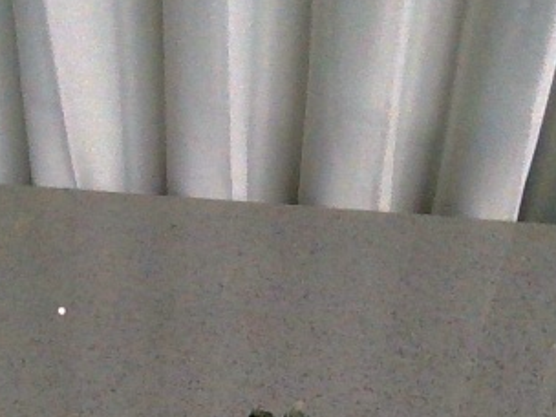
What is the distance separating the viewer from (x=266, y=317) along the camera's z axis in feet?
1.796

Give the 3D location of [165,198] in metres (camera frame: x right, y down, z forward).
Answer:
(-0.114, -0.010, 0.733)

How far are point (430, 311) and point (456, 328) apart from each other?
1.02 inches

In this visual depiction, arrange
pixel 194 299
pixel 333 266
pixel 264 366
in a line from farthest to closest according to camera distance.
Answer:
pixel 333 266
pixel 194 299
pixel 264 366

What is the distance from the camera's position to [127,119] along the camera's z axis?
692 millimetres

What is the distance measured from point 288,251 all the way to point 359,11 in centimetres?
20.8

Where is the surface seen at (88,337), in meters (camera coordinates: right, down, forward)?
(-0.136, 0.092, 0.509)

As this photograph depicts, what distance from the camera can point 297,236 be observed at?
0.675 metres

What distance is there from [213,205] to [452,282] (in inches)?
9.69

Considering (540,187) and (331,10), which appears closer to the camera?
(331,10)

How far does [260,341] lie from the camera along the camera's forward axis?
517mm

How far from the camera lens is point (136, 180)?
2.372 feet

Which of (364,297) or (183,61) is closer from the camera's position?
(364,297)

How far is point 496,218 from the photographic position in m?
0.728

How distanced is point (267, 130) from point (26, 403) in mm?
361

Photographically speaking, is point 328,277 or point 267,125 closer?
point 328,277

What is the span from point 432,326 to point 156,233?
263 mm

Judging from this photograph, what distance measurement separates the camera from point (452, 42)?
0.675 m

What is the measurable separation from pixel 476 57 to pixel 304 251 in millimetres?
222

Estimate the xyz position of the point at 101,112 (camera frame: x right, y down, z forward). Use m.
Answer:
(-0.163, -0.088, 0.674)

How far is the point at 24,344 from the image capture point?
49.5 cm

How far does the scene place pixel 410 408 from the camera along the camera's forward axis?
460 millimetres

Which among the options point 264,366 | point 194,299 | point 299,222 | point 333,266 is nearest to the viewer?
point 264,366
